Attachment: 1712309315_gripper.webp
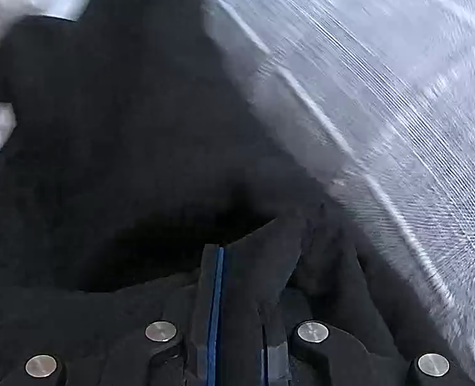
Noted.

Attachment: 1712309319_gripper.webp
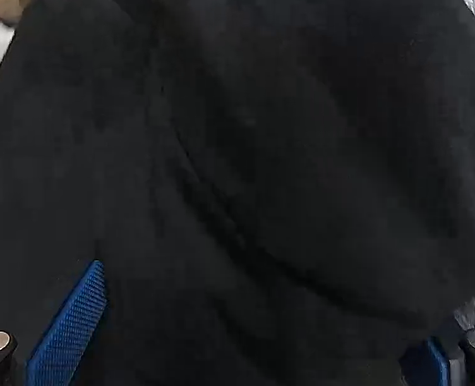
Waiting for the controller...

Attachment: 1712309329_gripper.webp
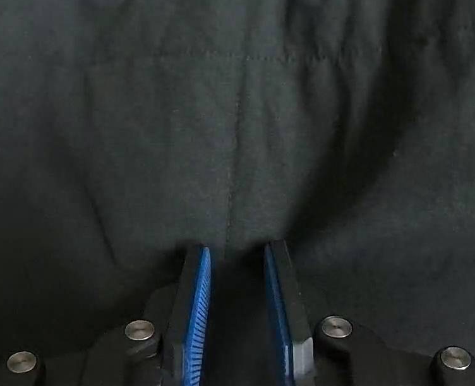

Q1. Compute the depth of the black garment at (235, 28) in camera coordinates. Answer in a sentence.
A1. The black garment at (235, 28) lies at roughly 12.9 centimeters from the camera.

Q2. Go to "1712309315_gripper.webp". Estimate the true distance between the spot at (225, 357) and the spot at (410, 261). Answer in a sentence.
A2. Taking depth into account, the spot at (225, 357) and the spot at (410, 261) are 8.1 centimeters apart.

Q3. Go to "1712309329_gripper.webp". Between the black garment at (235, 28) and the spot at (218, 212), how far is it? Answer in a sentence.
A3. The spot at (218, 212) and the black garment at (235, 28) sit about 6.4 centimeters from each other.

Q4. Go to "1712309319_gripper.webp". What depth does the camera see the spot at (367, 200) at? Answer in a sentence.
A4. The spot at (367, 200) has a depth from the camera of 8.5 centimeters.

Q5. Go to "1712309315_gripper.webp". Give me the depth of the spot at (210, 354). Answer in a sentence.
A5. The z-distance from the camera to the spot at (210, 354) is 7.9 centimeters.

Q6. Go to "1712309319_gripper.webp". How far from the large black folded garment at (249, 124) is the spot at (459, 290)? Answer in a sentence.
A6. The large black folded garment at (249, 124) lies at a distance from the spot at (459, 290) of about 6.7 centimeters.

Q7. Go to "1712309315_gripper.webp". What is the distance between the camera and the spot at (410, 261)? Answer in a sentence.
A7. The range from the camera to the spot at (410, 261) is 13.1 centimeters.

